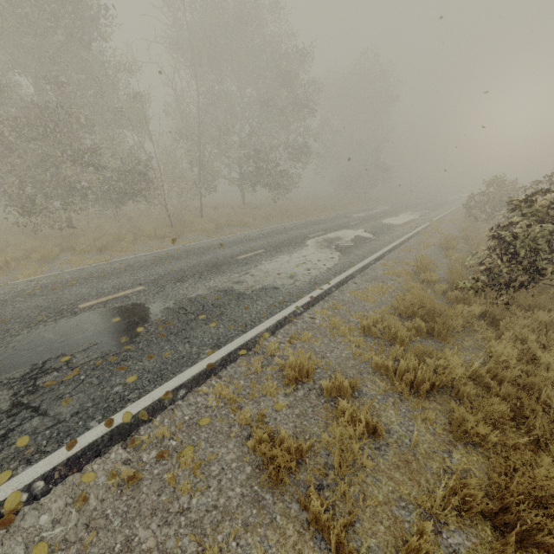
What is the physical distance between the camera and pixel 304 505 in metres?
2.67

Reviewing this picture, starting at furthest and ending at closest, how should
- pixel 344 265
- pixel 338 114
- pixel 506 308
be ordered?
pixel 338 114
pixel 344 265
pixel 506 308

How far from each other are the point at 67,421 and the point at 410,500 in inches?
158

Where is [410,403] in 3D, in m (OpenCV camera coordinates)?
(1.92, 1.82, 3.97)

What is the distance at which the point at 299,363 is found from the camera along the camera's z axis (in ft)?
14.2

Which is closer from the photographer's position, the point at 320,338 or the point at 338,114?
the point at 320,338

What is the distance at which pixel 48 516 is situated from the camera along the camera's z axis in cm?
260

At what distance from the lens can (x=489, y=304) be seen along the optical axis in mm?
7070

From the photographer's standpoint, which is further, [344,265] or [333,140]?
[333,140]

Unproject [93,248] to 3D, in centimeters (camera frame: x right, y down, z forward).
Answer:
(-791, -121, 1191)

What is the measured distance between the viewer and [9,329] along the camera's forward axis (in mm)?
5227

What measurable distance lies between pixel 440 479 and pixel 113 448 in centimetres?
368

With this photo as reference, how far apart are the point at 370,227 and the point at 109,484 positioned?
639 inches

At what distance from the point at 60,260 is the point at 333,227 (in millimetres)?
13124

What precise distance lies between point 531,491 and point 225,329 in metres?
4.57

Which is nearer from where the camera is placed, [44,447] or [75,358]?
[44,447]

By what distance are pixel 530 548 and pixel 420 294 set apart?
4340 millimetres

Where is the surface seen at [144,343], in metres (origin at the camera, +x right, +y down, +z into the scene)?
(-2.35, 1.18, 4.94)

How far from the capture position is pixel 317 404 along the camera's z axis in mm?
3936

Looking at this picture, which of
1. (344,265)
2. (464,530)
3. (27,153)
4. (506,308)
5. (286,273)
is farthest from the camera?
(27,153)

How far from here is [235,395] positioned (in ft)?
13.4

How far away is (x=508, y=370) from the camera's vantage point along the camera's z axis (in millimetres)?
4480
